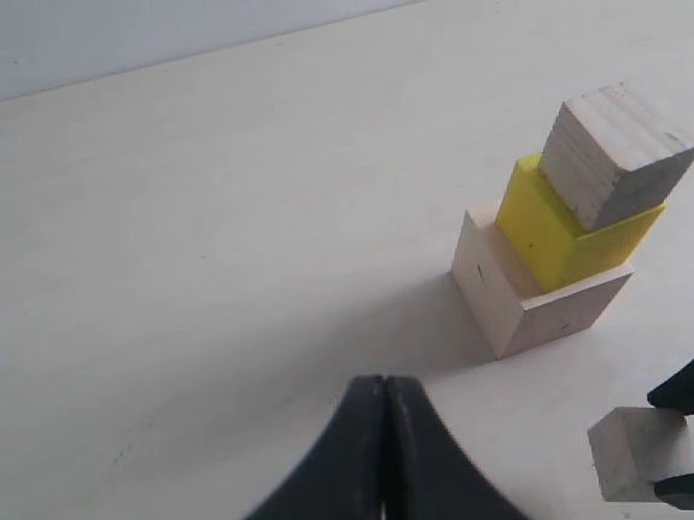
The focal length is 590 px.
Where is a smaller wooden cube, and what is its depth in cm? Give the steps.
Pixel: (640, 445)
Edge pixels: (639, 408), (639, 501)
Size in pixels = 501 - 408 = 93 px
Physical size ~ 4.6 cm
Depth = focal length * physical size / size in pixels = 590 * 4.6 / 93 = 29.2 cm
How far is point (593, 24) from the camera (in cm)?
62.9
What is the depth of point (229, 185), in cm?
49.6
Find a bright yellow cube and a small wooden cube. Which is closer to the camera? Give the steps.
Bright yellow cube: pixel (559, 250), depth ~ 32.8 cm
Small wooden cube: pixel (519, 316), depth ~ 36.6 cm
Depths: 32.8 < 36.6
Closer to the camera: bright yellow cube
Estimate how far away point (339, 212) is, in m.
0.486
